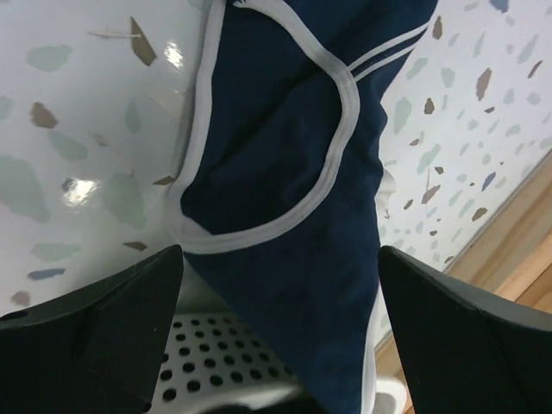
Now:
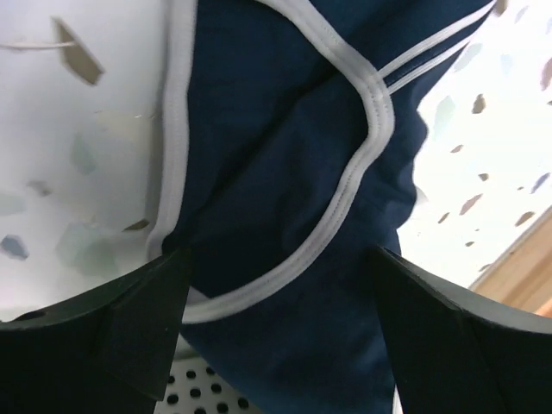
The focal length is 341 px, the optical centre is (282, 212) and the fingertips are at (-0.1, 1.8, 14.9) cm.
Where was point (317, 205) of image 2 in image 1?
[311, 172]
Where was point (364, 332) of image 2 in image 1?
[348, 271]
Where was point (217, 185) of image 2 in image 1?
[228, 150]
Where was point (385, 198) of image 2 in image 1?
[361, 171]
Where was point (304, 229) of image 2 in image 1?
[301, 190]
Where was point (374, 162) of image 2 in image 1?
[350, 140]
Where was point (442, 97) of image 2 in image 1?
[400, 98]
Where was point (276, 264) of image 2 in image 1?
[278, 215]
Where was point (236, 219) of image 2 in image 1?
[241, 177]
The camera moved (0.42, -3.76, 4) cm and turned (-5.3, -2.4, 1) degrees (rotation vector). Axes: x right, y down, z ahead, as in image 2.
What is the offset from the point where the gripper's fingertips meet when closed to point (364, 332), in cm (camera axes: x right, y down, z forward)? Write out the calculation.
Match in image 1: (348, 271)
Lens distortion: small
Corrected for the turn = (348, 271) rotated by (5.3, 2.4, -1) degrees = (363, 238)
Shift in y = 238 − 332 = -94 px
Pixels from centre = 238 − 212 = 26 px
Depth = (focal length × move down − pixels from centre × move ahead) ÷ shift = (341 × (-3.76) − 26 × 4) ÷ (-94) = (-1282.16 − 104) ÷ (-94) = -1386.16 ÷ (-94) = 14.7 cm
Right of the camera = (x − centre x) × depth ÷ focal length = (364 − 282) × 14.7 ÷ 341 = 3.5 cm
Down from the camera = (y − centre y) × depth ÷ focal length = (332 − 212) × 14.7 ÷ 341 = 5.2 cm
Offset = (right, down, depth) − fingertips = (3.5, 5.2, 14.7) − (-0.1, 1.8, 14.9) = (3.6, 3.4, -0.2) cm
Between the fingers? no
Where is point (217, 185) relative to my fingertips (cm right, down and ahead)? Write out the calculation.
Match in image 1: (228, 150)
Lens distortion: small
Corrected for the turn = (228, 150) rotated by (5.3, 2.4, -1) degrees = (240, 118)
Shift in y = 118 − 185 = -67 px
Pixels from centre = 118 − 212 = -94 px
Depth = (focal length × move down − pixels from centre × move ahead) ÷ shift = (341 × (-3.76) − (-94) × 4) ÷ (-67) = (-1282.16 − (-376)) ÷ (-67) = -906.16 ÷ (-67) = 13.5 cm
Right of the camera = (x − centre x) × depth ÷ focal length = (217 − 282) × 13.5 ÷ 341 = -2.6 cm
Down from the camera = (y − centre y) × depth ÷ focal length = (185 − 212) × 13.5 ÷ 341 = -1.1 cm
Offset = (right, down, depth) − fingertips = (-2.6, -1.1, 13.5) − (-0.1, 1.8, 14.9) = (-2.5, -2.9, -1.4) cm
Between the fingers? no
